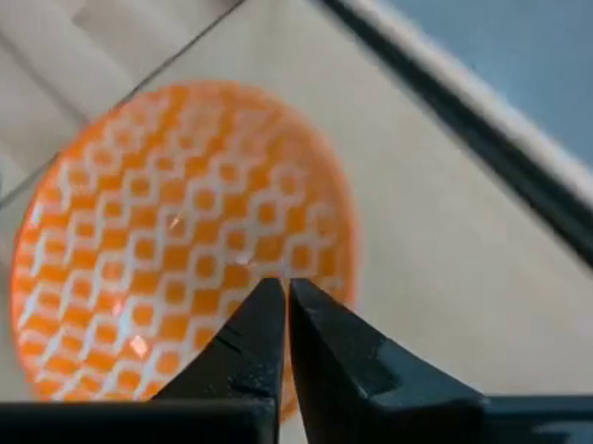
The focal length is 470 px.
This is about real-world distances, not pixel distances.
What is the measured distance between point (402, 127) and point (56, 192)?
0.528 ft

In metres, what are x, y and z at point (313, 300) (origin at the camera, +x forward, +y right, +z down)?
(0.092, 0.003, 0.015)

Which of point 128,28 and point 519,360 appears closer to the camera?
point 519,360

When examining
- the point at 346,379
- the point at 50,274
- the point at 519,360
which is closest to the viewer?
the point at 346,379

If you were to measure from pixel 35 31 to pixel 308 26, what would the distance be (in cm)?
18.5

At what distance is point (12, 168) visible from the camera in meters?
0.28

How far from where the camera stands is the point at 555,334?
0.22 metres

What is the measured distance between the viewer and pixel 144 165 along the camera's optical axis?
170 millimetres

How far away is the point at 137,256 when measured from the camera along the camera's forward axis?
0.17 meters

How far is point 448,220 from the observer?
0.23 metres

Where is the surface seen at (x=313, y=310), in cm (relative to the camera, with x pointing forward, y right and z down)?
(8.7, 0.3, 1.6)

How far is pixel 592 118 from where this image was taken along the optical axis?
3.107ft

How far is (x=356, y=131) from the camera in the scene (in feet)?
0.78

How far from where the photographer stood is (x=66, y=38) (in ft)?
0.96

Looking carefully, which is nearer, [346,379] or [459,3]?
[346,379]

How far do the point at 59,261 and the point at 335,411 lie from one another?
129mm

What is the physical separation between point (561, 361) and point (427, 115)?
0.419 ft

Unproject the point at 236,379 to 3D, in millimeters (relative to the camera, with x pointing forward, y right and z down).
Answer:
(61, -8, 21)

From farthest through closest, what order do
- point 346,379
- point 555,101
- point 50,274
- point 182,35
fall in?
point 555,101 > point 182,35 > point 50,274 > point 346,379

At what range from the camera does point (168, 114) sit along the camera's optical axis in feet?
0.55

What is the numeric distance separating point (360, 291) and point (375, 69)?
0.366 feet

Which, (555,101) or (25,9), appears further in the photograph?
(555,101)

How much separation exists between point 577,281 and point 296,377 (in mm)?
182
